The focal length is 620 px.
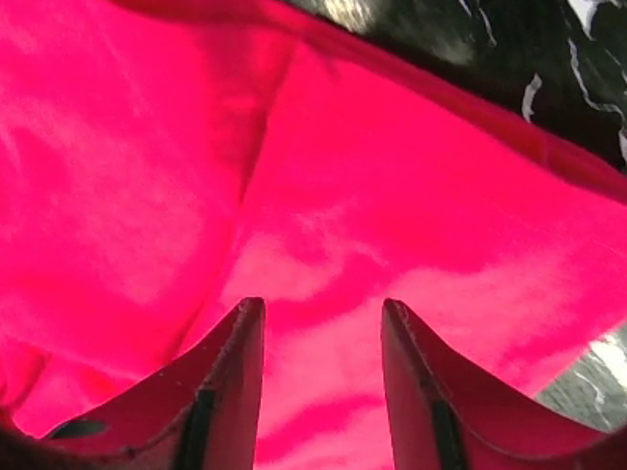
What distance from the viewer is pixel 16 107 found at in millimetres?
188

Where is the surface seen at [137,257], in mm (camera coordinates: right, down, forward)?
(-62, 8, 220)

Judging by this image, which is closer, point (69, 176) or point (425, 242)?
point (425, 242)

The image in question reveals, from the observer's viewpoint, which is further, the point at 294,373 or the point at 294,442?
the point at 294,442

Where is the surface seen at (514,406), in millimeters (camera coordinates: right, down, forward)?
(28, 23, 83)

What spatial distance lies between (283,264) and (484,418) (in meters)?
0.12

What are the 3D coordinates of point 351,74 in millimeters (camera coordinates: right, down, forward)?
(9, -38, 146)

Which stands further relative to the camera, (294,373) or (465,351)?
(294,373)

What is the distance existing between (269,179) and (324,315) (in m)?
0.05

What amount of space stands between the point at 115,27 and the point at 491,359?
0.15 m

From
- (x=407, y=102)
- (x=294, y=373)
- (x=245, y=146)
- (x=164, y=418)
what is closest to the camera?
(x=164, y=418)

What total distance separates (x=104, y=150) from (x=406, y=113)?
97 mm

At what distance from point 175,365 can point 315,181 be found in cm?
7.7

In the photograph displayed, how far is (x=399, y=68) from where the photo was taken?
147 millimetres

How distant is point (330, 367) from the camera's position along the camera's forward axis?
0.704 feet

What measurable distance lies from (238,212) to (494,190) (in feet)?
0.24

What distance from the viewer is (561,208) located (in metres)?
0.15

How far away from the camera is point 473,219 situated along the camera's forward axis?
0.16m

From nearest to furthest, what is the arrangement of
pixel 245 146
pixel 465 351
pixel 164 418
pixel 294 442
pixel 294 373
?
pixel 164 418
pixel 245 146
pixel 465 351
pixel 294 373
pixel 294 442

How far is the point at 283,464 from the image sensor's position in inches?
10.96

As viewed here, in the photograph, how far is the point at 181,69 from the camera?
14.5cm

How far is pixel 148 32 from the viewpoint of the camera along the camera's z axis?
135mm

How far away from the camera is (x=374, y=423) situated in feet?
0.78
